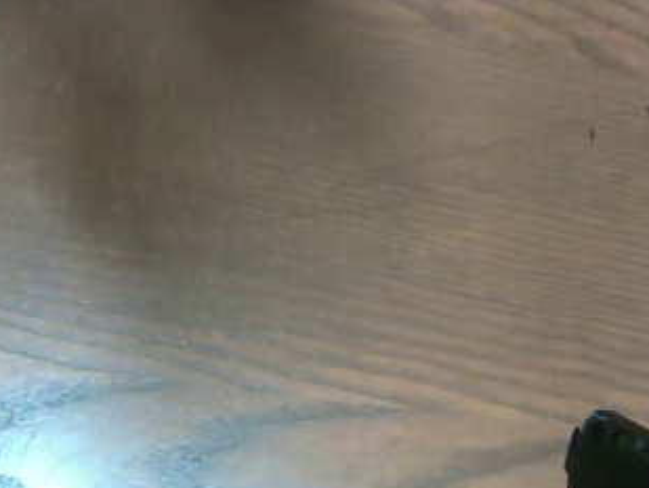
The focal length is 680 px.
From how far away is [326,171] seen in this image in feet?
1.03

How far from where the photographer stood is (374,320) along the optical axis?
1.045ft

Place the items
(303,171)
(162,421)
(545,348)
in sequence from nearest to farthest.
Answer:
(162,421), (303,171), (545,348)

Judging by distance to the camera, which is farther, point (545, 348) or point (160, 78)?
point (545, 348)

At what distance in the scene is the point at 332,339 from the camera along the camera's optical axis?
0.31 metres

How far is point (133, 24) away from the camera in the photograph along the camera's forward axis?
11.52 inches

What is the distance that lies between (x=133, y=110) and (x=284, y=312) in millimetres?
111

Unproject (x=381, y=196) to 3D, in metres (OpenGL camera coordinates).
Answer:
(0.025, 0.022, -0.323)

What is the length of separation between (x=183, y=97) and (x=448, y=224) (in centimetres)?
13.7

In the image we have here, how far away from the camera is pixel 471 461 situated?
329 mm

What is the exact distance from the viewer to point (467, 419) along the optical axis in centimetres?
32.9

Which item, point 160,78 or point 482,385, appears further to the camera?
point 482,385

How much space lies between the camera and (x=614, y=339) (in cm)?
35.5

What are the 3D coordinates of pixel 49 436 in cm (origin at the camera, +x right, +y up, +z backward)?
(-11.4, -7.9, -27.4)

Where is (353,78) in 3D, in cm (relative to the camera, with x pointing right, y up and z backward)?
(1.3, 7.8, -32.2)

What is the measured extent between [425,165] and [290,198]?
6.8 cm

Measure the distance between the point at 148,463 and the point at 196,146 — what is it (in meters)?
0.14

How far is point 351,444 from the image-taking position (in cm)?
31.2

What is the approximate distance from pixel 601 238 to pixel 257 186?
0.579 ft

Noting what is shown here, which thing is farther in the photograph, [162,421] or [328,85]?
[328,85]

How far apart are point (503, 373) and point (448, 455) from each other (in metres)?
0.05

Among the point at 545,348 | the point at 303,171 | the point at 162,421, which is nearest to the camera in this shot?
the point at 162,421

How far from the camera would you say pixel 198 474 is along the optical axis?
29.2 cm
